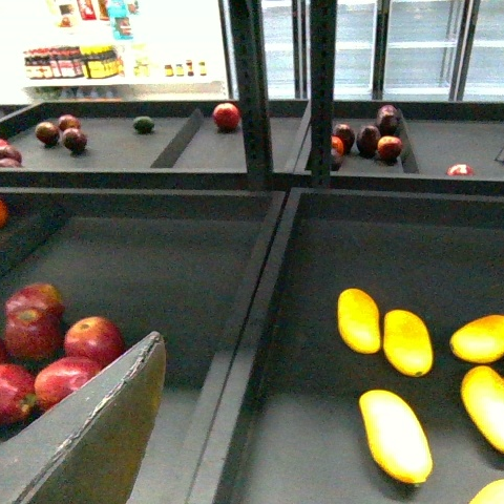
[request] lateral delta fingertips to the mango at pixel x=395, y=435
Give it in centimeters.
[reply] 9.5 cm to the right
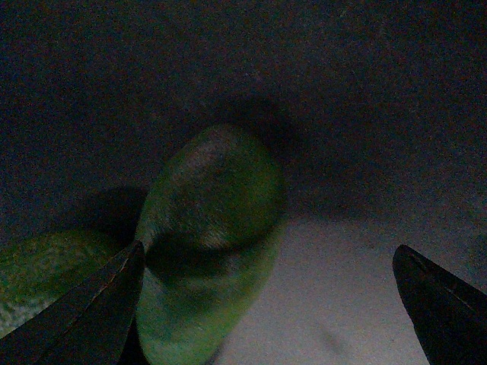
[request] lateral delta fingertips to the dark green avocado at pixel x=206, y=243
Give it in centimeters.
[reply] 2.0 cm to the left
